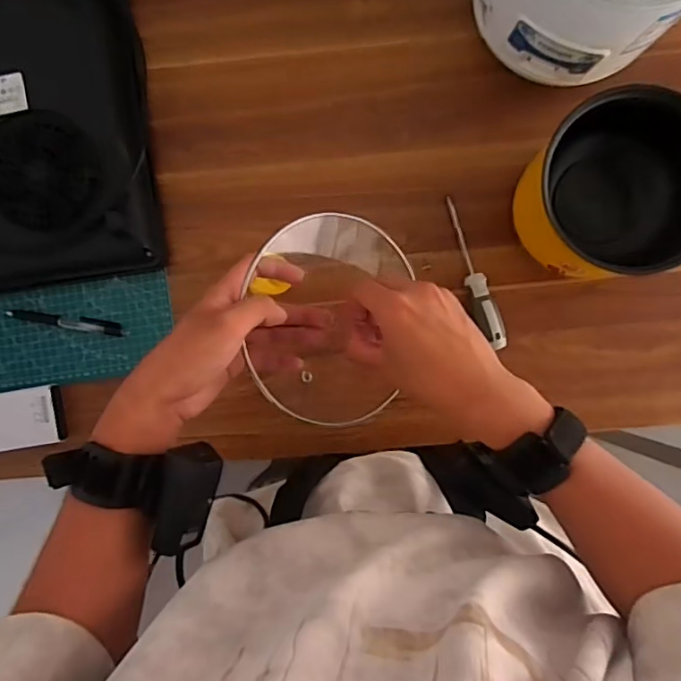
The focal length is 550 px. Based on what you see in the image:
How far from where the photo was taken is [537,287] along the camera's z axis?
2.198 feet

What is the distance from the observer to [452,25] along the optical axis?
0.65m

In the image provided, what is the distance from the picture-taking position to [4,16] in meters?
0.58

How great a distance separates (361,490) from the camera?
0.48 meters

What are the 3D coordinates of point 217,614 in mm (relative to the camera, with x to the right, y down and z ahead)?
(-73, 158, 317)

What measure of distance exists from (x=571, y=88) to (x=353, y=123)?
0.24 metres

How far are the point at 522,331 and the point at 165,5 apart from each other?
0.57 m

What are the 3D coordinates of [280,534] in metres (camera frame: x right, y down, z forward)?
(-0.043, 0.134, 0.381)

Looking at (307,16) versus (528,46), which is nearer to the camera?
(528,46)

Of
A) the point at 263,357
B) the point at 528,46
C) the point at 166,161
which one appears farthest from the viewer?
the point at 166,161

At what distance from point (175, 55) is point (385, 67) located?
248 millimetres

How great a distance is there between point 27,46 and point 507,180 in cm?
55.5

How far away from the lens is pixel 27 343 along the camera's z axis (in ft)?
2.13

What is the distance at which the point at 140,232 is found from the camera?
609mm

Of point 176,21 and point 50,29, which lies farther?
point 176,21

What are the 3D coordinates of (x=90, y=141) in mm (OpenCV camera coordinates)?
(-278, -220, 596)

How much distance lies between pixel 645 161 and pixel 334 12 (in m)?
0.39

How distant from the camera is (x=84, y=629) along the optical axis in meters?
0.33

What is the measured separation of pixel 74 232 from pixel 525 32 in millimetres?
517

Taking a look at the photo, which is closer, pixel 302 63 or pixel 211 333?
pixel 211 333

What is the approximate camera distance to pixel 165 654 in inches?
11.26

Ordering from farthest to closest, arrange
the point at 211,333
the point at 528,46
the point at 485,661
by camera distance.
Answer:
the point at 528,46 → the point at 211,333 → the point at 485,661

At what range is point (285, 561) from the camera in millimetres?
360
